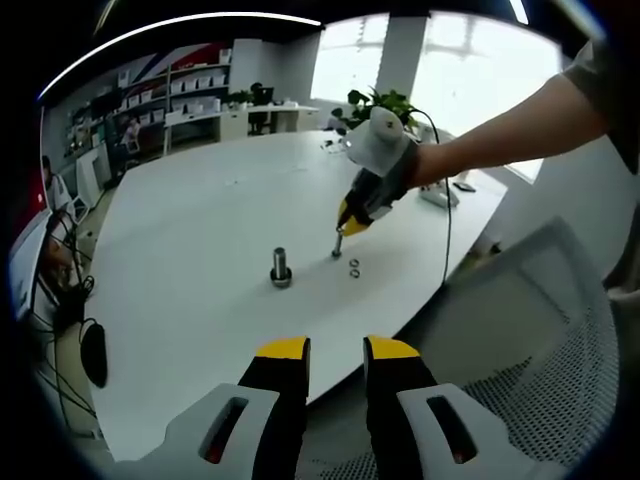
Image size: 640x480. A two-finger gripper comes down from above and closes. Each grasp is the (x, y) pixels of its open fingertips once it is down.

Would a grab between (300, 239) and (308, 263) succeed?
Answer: No

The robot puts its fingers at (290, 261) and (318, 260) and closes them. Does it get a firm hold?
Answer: No

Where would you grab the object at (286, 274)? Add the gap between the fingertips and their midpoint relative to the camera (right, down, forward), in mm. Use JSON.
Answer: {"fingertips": [[264, 268], [295, 263]], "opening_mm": 49, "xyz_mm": [-82, 33, 318]}

